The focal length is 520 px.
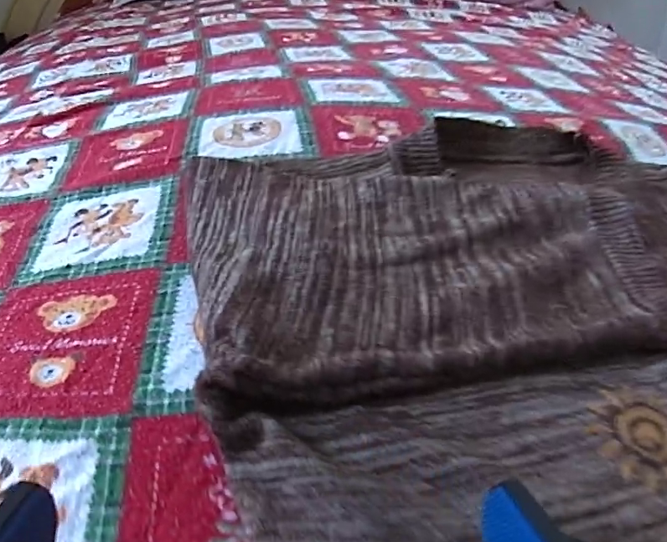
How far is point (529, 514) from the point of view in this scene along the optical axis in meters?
0.09

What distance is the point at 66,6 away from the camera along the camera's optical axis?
1.27 meters

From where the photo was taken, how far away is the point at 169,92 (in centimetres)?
44.4

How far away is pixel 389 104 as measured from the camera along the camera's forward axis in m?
0.40

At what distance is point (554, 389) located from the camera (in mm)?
177

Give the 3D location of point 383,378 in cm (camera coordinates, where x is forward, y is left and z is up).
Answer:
(17.0, -1.7, -3.6)

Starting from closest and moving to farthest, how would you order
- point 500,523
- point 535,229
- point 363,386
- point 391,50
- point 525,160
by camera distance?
point 500,523, point 363,386, point 535,229, point 525,160, point 391,50

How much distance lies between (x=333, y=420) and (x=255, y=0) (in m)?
1.00

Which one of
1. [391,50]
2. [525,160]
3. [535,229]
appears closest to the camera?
[535,229]

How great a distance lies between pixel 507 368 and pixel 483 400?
0.057ft

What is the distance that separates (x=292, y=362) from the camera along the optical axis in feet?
0.58

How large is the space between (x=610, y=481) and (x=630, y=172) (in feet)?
0.86

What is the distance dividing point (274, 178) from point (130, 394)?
0.14 meters

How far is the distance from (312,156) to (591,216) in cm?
17.3

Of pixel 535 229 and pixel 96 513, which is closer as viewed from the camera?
pixel 96 513

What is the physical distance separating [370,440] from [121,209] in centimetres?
20.7

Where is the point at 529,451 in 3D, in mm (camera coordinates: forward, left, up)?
(155, -67, -58)

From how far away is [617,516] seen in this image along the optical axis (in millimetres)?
134

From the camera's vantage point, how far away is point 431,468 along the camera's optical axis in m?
0.15

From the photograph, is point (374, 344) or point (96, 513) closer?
point (96, 513)

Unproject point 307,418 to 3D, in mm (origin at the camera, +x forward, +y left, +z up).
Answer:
(163, 8, -48)

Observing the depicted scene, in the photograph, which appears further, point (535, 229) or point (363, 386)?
point (535, 229)

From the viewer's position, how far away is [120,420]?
165mm
